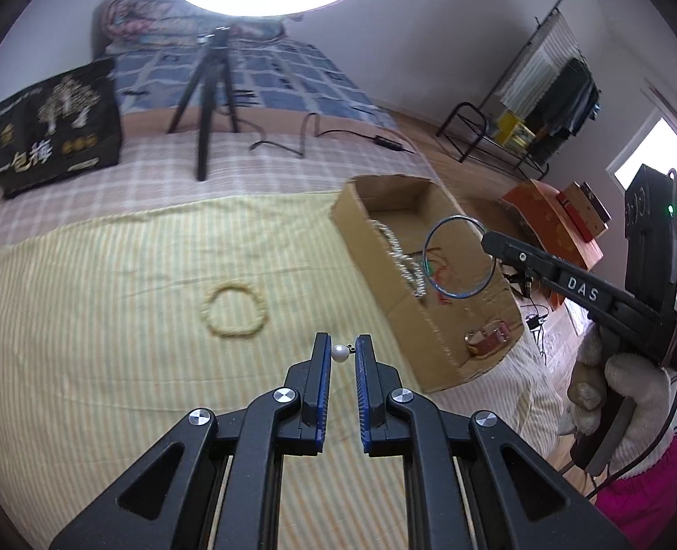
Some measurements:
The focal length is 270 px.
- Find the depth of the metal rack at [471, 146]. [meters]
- I'd say 1.566 meters.
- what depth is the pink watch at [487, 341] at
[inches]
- 10.9 inches or so.
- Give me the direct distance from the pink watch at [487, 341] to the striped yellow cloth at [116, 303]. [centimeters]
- 38.8 centimeters
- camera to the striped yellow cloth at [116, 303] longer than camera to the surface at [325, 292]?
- No
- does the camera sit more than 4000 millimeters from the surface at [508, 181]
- No
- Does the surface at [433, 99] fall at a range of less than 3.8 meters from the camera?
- Yes
